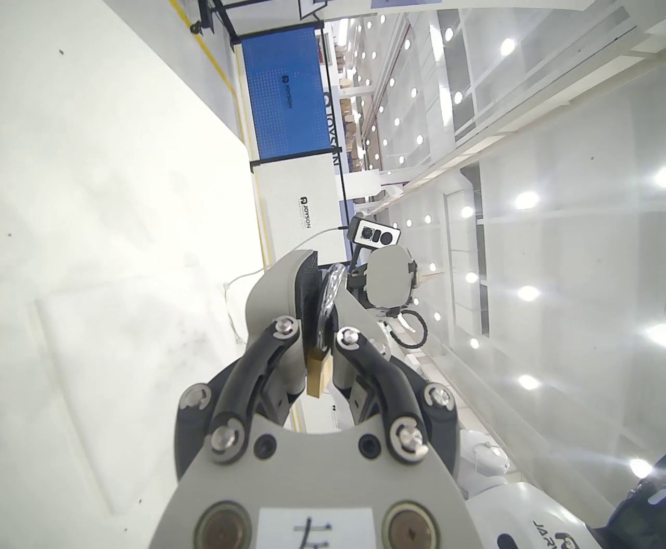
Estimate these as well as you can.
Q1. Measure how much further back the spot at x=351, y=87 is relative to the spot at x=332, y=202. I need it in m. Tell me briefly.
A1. About 4.80 metres.

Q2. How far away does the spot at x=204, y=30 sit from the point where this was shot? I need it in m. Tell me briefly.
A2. 2.12 metres from the camera.

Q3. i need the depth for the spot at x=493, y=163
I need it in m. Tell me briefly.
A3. 5.64 metres or so.

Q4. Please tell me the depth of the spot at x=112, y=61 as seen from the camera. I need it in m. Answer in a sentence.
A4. The depth is 0.24 metres.

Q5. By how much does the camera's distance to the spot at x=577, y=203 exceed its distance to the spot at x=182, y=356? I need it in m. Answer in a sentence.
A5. The spot at x=577, y=203 is 3.66 metres farther back.

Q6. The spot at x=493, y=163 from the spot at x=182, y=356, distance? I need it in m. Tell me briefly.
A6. Somewhere around 7.28 metres.

